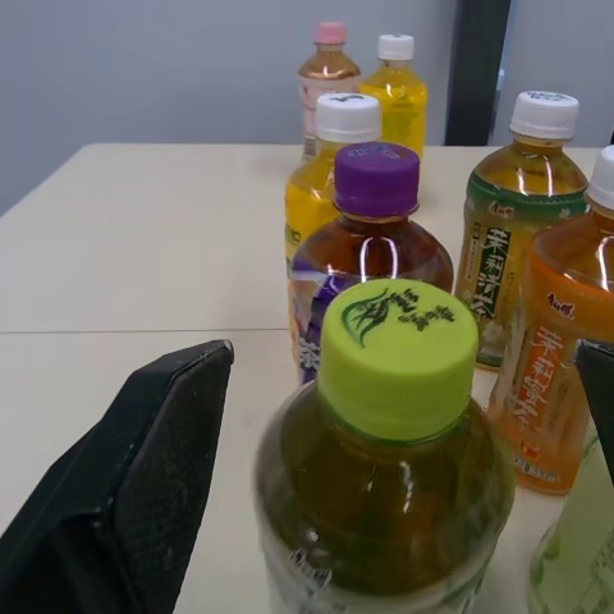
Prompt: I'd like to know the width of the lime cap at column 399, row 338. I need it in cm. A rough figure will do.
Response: Close to 3 cm.

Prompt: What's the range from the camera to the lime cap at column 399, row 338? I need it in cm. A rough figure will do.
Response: It's about 9 cm away.

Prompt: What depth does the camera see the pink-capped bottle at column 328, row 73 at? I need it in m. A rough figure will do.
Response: I'd estimate 0.46 m.

